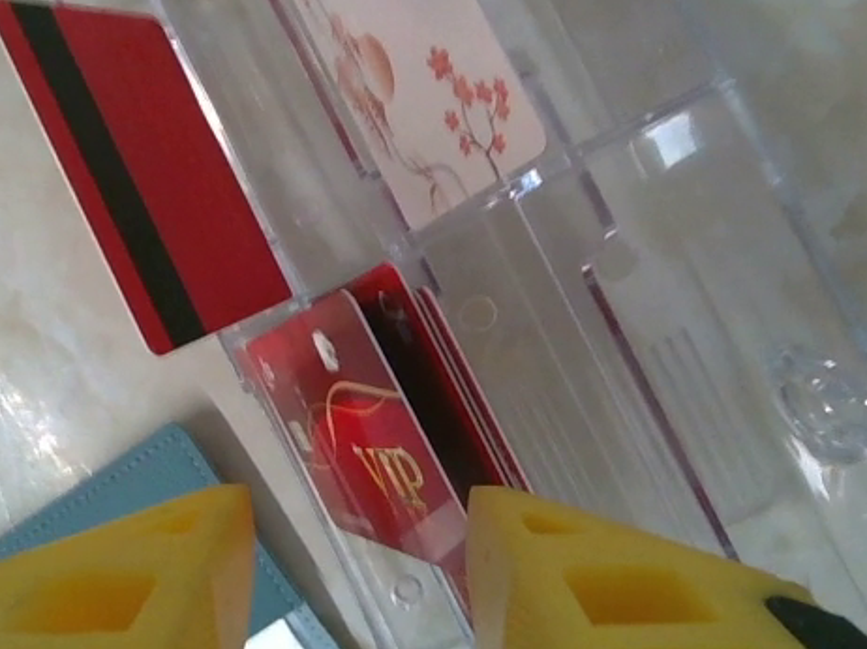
What's the hand-relative offset to the striped red card at x=132, y=162?
A. left: 5.2 centimeters, then up: 1.6 centimeters, then forward: 9.2 centimeters
B. right: 5.2 centimeters, then up: 1.6 centimeters, then forward: 9.2 centimeters
-> A. left: 5.2 centimeters, then up: 1.6 centimeters, then forward: 9.2 centimeters
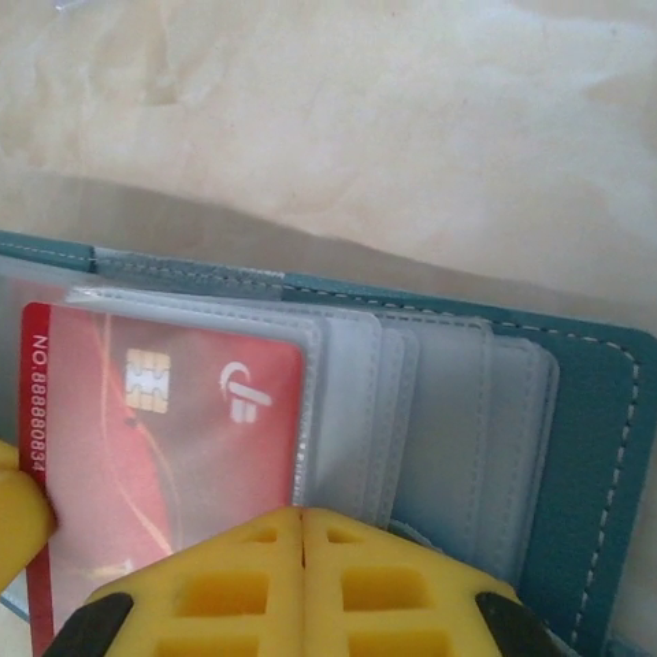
What's the hand-relative offset to the chip card at x=184, y=426?
A. left: 2.1 centimeters, then up: 1.7 centimeters, then forward: 0.9 centimeters
B. right: 2.1 centimeters, then up: 1.7 centimeters, then forward: 0.9 centimeters
-> A. left: 2.1 centimeters, then up: 1.7 centimeters, then forward: 0.9 centimeters
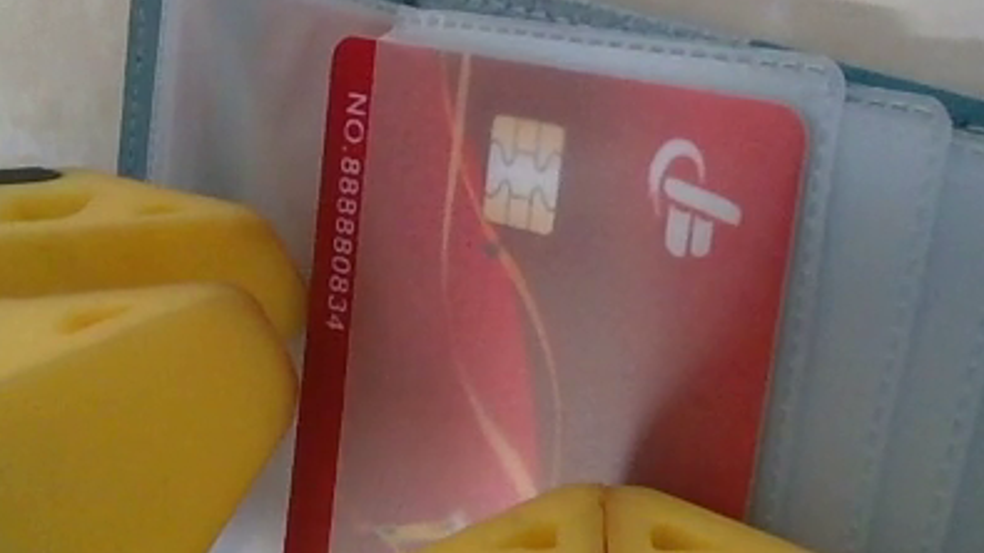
What's the hand-relative offset to the red credit card?
A. left: 0.1 centimeters, then down: 2.2 centimeters, then forward: 1.0 centimeters
B. left: 0.1 centimeters, then up: 2.2 centimeters, then forward: 1.0 centimeters
-> B. left: 0.1 centimeters, then up: 2.2 centimeters, then forward: 1.0 centimeters
